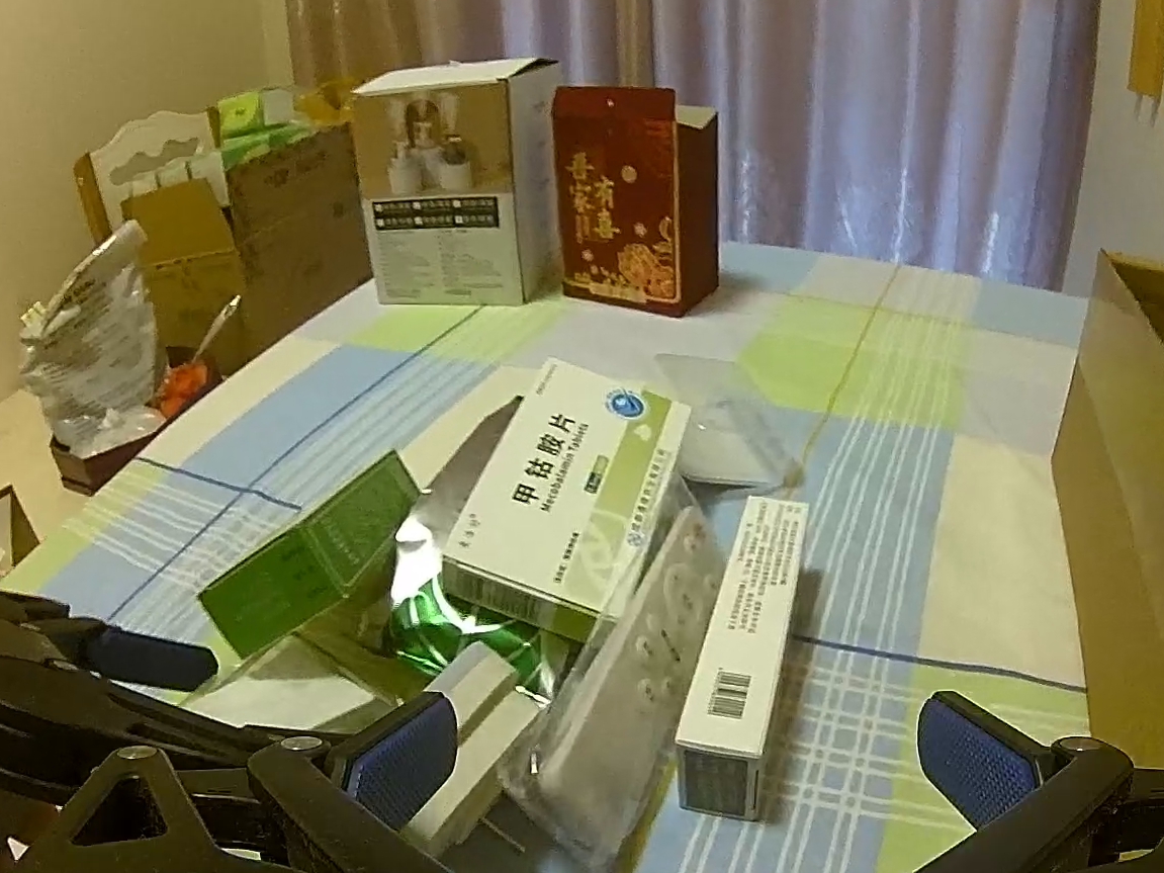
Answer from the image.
Does the white box seen at column 729, row 704 measure less than 6.4 cm from side to side?
Answer:
Yep.
Which of the cardboard box seen at column 454, row 143 and the white box seen at column 729, row 704 is at the greater distance from the camera?
Answer:
The cardboard box.
